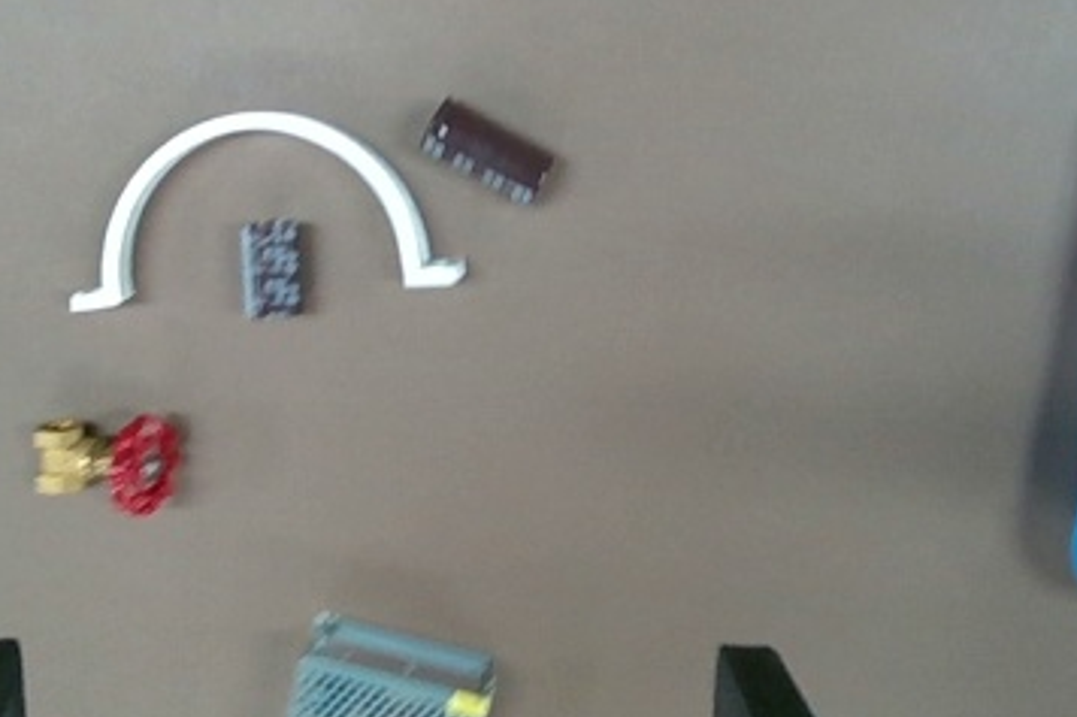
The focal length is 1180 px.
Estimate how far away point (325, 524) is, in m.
0.629
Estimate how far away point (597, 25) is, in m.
0.580
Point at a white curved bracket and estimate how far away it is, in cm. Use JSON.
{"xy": [422, 270], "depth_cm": 58.0}
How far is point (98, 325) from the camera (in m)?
0.623
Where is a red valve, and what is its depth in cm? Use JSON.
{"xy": [146, 452], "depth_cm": 60.0}
